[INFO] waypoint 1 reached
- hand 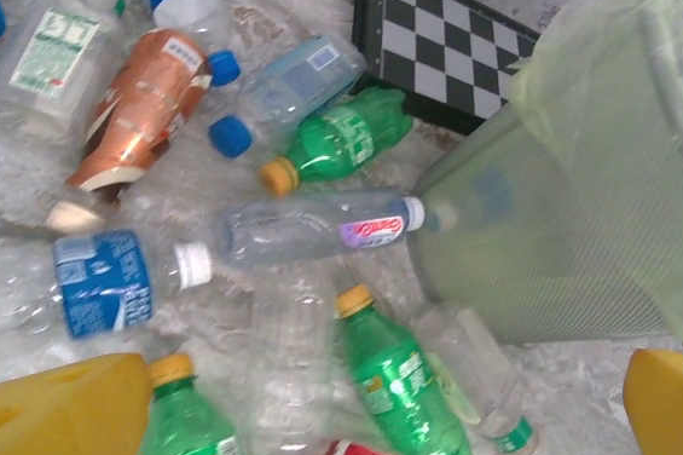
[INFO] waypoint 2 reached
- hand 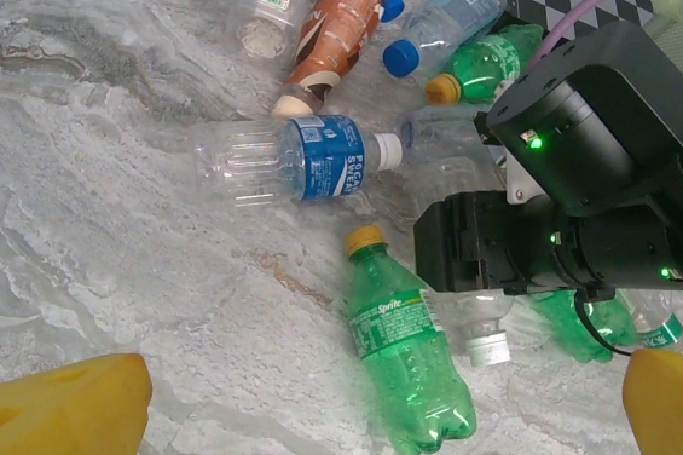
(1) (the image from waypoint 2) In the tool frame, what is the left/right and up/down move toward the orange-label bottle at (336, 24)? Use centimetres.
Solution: 4 left, 3 up
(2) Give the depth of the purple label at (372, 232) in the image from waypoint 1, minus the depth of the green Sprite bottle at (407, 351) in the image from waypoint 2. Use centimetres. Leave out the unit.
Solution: 9
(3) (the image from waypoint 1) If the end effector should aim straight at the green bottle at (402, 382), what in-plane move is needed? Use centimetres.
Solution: 1 right, 20 down
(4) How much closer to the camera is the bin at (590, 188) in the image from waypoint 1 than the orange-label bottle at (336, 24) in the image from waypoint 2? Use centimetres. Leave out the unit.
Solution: 10
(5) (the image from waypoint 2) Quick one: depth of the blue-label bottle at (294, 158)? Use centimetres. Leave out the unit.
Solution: 33
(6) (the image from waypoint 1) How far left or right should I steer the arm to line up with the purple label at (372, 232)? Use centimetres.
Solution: 1 left
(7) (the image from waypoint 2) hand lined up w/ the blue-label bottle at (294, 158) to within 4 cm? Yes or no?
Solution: no
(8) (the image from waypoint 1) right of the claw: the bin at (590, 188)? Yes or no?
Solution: yes
